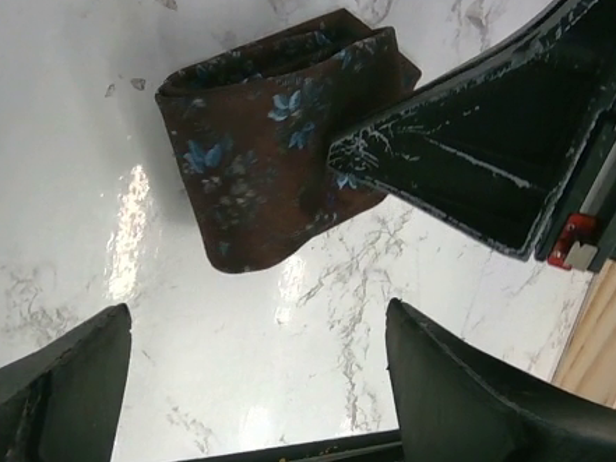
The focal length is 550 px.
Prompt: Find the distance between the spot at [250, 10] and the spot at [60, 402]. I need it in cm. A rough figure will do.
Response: 18

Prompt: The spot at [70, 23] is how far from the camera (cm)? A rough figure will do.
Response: 19

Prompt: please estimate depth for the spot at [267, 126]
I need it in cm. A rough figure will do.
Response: 18

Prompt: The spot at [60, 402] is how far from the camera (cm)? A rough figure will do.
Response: 9

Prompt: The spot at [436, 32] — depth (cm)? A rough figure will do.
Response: 28

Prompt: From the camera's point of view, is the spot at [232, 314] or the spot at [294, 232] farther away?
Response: spot at [232, 314]

